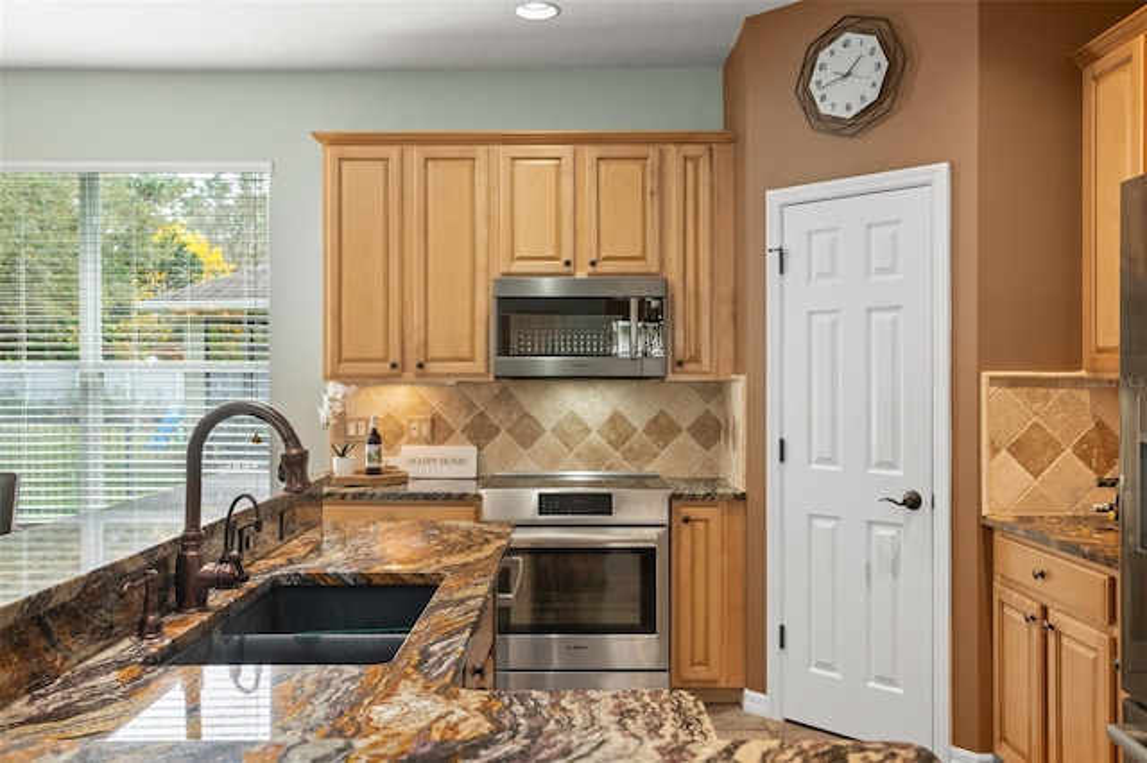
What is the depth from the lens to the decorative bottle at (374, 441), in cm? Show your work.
Edge pixels: (373, 415), (373, 474)
Physical size parallel to the image plane ≈ 27.0 cm
Size in the image = 474 - 415 = 59 px
Focal length ≈ 890 px
Depth = focal length · physical size / size in the image = 890 · 27.0 / 59 = 407.3 cm
